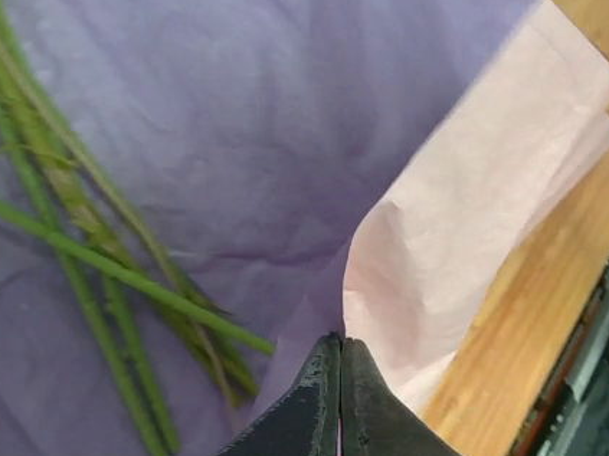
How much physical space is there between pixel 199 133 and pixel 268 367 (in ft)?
0.33

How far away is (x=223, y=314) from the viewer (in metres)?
0.25

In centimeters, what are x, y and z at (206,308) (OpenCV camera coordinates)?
(-3.8, 3.2, 24.8)

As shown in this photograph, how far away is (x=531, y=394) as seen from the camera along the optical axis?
15.07 inches

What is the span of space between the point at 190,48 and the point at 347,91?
0.295 feet

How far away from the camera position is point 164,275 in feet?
0.78

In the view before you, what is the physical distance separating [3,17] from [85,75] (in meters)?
0.03

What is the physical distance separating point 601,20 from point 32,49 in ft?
1.56

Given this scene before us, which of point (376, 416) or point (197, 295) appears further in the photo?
point (197, 295)

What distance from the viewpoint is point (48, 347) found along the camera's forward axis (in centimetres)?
21.2

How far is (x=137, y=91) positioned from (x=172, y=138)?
0.02 metres

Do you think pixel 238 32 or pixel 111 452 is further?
pixel 238 32

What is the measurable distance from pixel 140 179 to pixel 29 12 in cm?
6.7

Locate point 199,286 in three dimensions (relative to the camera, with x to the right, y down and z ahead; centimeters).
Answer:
(-4.1, 2.4, 25.0)

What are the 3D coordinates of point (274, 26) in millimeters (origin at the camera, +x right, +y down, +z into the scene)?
(-13, -91, 291)

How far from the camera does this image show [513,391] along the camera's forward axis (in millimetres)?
372

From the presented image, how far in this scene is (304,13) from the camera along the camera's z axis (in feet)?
1.02

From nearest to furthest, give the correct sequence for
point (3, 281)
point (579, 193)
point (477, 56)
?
point (3, 281), point (477, 56), point (579, 193)

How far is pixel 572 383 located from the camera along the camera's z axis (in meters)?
0.42

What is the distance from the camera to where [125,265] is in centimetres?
22.8

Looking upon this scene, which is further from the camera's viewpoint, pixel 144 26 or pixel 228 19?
pixel 228 19

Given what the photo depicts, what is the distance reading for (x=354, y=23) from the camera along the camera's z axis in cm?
33.5

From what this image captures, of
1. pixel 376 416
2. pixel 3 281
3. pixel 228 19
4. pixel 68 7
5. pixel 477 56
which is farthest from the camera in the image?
pixel 477 56
